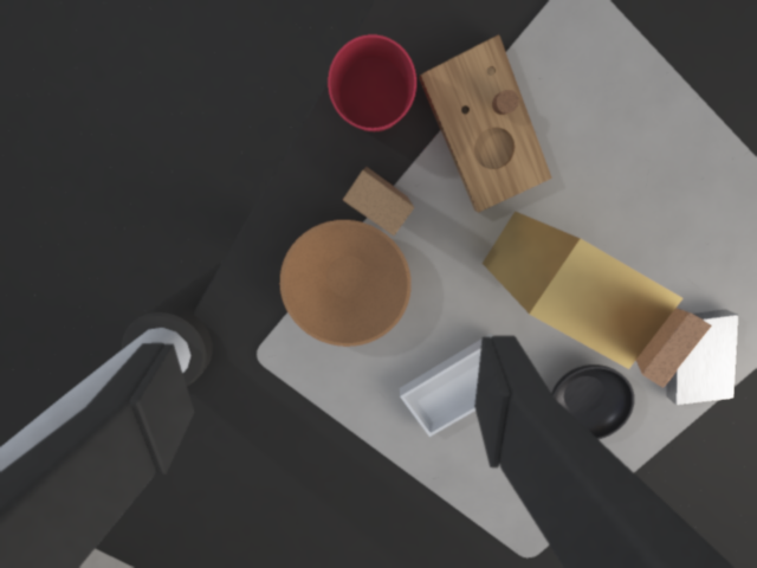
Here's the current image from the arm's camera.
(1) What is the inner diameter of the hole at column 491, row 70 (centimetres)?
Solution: 0.8
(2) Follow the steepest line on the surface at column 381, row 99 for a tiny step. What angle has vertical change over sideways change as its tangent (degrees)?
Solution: 0
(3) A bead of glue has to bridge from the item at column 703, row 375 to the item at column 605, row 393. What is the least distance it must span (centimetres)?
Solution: 4.8
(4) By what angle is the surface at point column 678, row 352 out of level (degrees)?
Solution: 29
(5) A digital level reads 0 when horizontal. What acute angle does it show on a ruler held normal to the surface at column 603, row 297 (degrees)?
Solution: 90
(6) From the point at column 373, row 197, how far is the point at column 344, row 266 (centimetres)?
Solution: 13.4
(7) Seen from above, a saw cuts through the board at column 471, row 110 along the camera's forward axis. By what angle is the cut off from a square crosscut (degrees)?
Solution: 65
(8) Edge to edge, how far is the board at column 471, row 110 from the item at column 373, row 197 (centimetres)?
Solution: 5.6
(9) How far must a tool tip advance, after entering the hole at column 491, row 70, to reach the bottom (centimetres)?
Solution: 0.4
